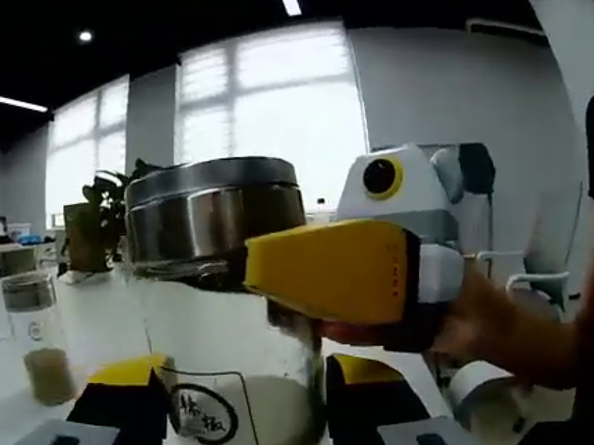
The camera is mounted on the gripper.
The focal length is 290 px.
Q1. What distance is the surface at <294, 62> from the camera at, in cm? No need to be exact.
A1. 233 cm

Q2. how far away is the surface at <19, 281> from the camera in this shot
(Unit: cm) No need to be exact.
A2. 16 cm

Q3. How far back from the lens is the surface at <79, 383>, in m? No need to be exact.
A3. 0.20 m

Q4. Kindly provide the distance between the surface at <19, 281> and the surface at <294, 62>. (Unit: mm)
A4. 2638 mm

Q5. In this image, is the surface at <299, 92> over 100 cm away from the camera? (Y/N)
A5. Y

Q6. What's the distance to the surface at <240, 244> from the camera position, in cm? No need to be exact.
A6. 6 cm

